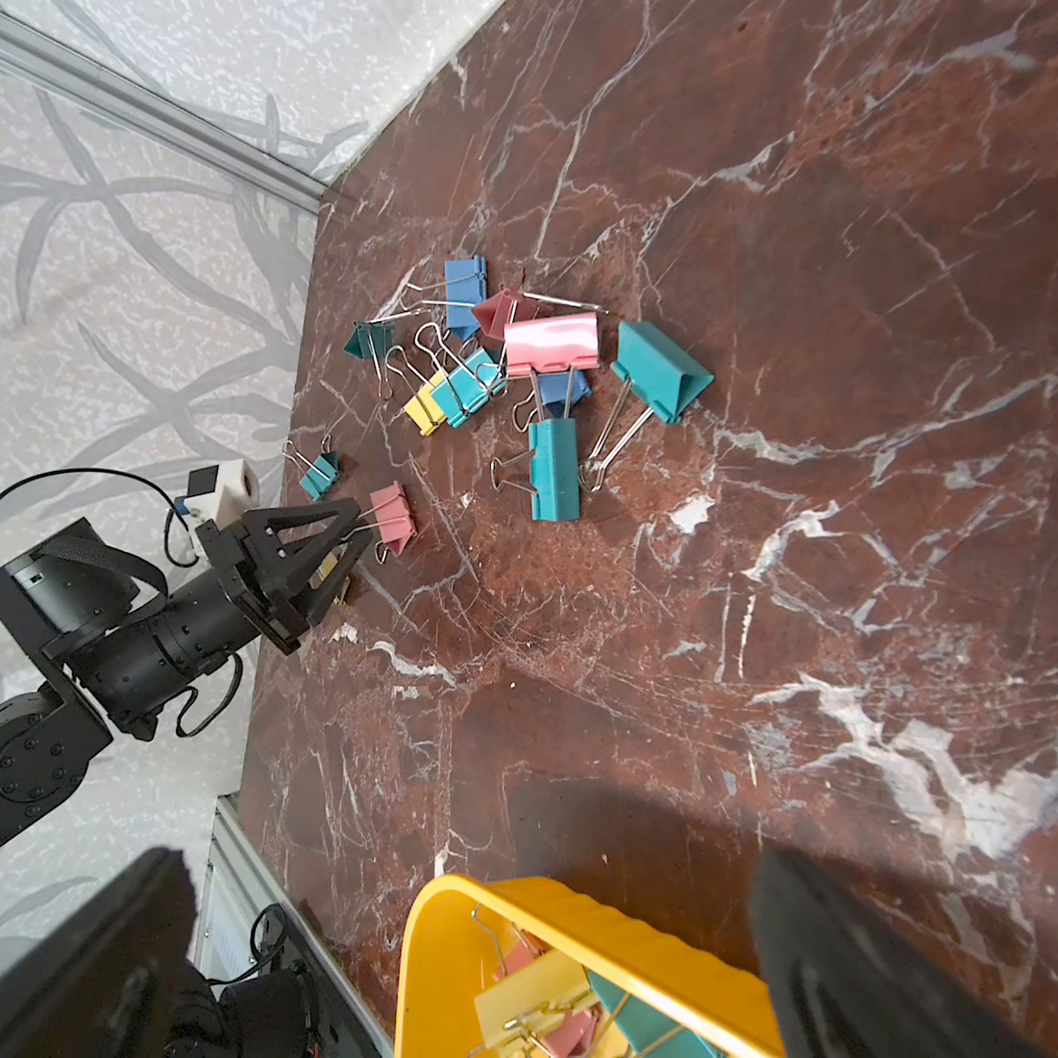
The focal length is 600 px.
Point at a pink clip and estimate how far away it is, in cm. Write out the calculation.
Position in the image: (549, 346)
Endpoints: (505, 351), (597, 340)
Span in pixels = √((597 - 505)² + (351 - 340)²) = 93 px
True span ≈ 5.0 cm
Distance from the camera = focal length · true span / span in pixels = 600 · 5.0 / 93 = 32.3 cm
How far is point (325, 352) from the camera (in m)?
0.648
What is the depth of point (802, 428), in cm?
23.8
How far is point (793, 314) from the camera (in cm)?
24.6
